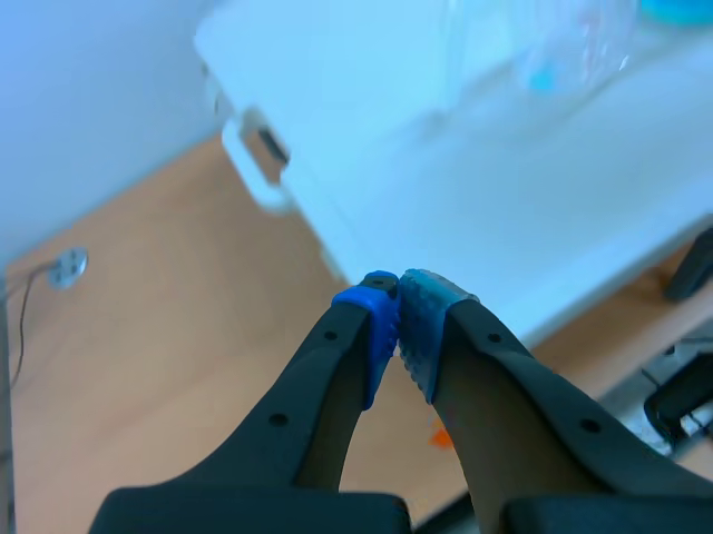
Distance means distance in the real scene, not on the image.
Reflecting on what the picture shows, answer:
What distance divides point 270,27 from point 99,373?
19.48 inches

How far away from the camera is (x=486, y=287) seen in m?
0.258

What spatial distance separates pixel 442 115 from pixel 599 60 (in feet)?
0.396

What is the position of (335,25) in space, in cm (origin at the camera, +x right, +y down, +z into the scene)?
(-2.5, -26.0, 45.0)

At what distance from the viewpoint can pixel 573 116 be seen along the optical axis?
306 millimetres

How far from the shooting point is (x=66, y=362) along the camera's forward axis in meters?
0.618

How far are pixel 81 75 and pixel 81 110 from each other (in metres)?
0.055

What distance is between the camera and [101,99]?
0.674 m

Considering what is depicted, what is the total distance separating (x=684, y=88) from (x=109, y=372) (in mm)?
681

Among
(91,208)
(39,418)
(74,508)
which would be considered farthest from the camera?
(91,208)

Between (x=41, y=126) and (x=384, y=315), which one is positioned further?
(x=41, y=126)

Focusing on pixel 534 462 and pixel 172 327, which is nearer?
pixel 534 462

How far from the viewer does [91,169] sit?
737 millimetres

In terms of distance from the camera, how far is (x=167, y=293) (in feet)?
2.066

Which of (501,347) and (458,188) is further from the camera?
(458,188)

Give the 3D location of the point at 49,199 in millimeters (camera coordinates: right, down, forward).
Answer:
(-526, -129, 734)

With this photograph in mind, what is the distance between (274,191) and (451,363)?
288 mm

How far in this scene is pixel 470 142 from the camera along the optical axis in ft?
1.049

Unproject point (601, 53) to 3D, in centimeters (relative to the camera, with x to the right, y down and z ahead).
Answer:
(18.1, -16.7, 32.5)

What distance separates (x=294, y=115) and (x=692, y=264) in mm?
382

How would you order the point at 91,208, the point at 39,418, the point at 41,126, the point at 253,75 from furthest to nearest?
the point at 91,208 > the point at 41,126 > the point at 39,418 > the point at 253,75

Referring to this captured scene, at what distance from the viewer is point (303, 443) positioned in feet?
0.214

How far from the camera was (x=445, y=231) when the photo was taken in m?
0.286
